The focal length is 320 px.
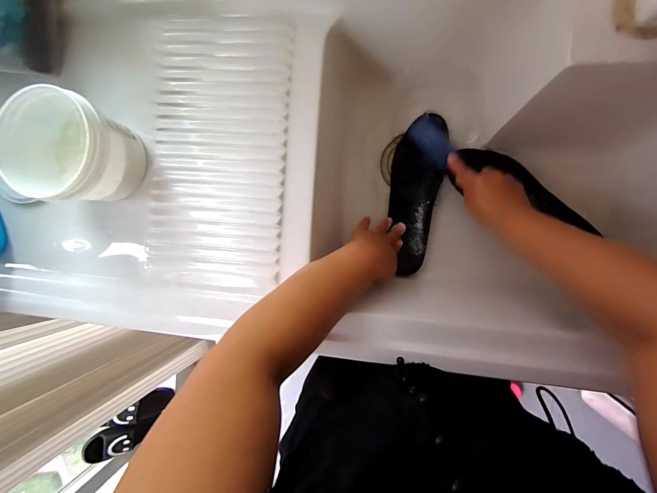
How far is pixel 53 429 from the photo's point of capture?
2.241 feet

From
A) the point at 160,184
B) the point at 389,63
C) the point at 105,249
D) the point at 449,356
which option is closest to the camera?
the point at 449,356

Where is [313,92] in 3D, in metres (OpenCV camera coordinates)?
(-0.019, -0.201, 0.415)

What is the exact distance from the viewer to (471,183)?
1.529ft

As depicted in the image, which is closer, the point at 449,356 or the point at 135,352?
the point at 449,356

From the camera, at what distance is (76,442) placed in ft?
2.414

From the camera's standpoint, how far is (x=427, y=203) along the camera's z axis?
54.9 cm

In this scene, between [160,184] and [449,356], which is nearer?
[449,356]

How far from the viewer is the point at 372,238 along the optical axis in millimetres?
474

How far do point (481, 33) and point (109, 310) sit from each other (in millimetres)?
753

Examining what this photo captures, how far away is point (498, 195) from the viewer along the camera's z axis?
45.0 centimetres

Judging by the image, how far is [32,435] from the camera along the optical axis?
0.645m

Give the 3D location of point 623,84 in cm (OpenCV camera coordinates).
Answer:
(40.5, -22.3, 43.7)

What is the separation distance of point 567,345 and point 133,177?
0.574m

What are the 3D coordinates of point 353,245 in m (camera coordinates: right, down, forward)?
(0.033, -0.002, 0.423)

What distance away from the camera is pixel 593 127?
49.5 centimetres

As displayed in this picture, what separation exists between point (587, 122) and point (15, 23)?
0.802m

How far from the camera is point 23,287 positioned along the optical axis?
0.498m

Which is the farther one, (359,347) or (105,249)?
(105,249)

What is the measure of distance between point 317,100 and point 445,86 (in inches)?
9.65

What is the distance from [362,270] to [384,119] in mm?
308

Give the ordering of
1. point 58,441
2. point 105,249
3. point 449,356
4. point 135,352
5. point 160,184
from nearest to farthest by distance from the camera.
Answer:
point 449,356, point 160,184, point 105,249, point 58,441, point 135,352

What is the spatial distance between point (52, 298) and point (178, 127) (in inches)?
13.64
